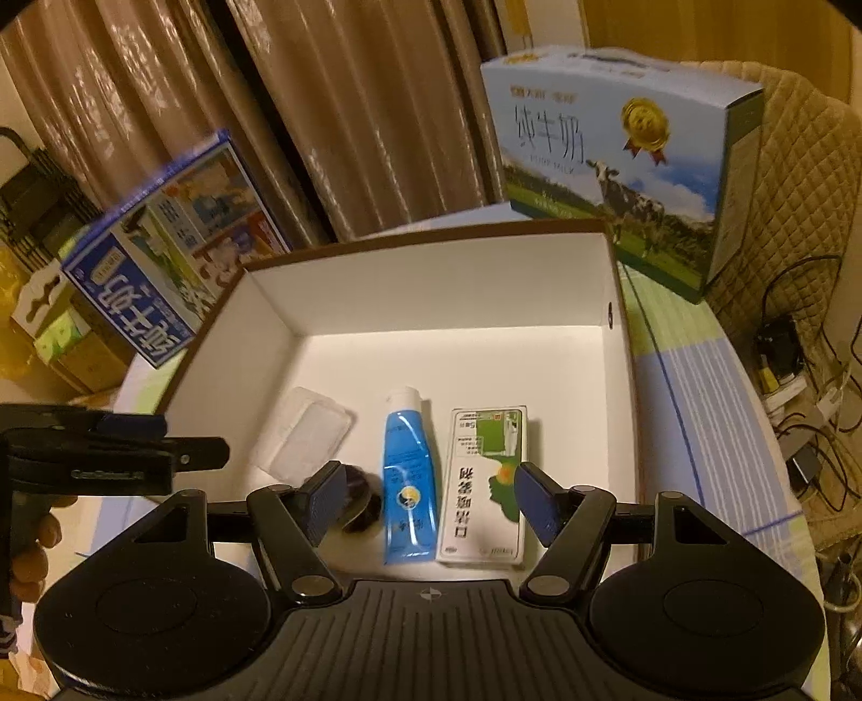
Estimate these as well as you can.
Quick check: width of the tube at (410, 475)? (Unit: cm) 4.1
Compute the depth of the tube at (410, 475) in camera coordinates. (Unit: cm) 30.0
